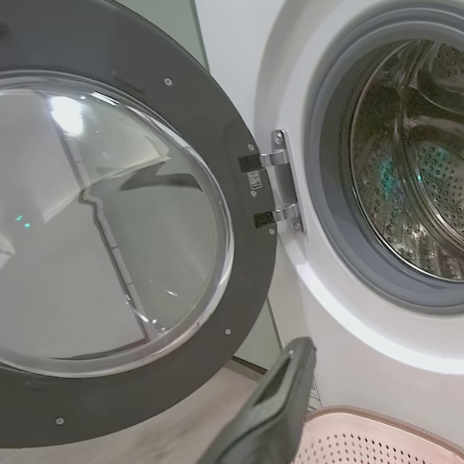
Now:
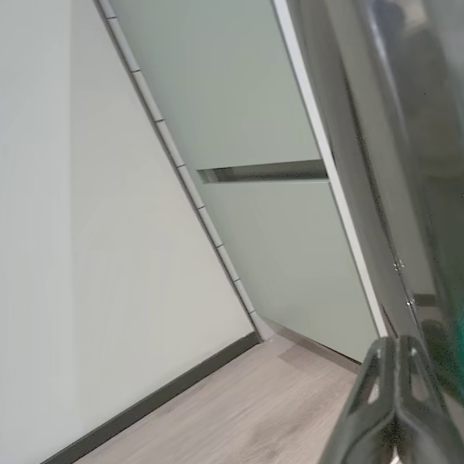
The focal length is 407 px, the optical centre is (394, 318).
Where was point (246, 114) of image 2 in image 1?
hidden
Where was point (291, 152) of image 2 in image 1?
hidden
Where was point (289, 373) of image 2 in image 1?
hidden
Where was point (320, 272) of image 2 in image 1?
hidden
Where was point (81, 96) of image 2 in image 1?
out of view
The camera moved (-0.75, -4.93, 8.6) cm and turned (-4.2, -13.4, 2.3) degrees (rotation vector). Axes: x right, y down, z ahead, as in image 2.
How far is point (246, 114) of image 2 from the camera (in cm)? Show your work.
Match in image 1: hidden, so can't triangulate
Estimated depth ≈ 66.6 cm
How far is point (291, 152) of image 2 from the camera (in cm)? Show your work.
Match in image 1: hidden, so can't triangulate
Estimated depth ≈ 63.2 cm
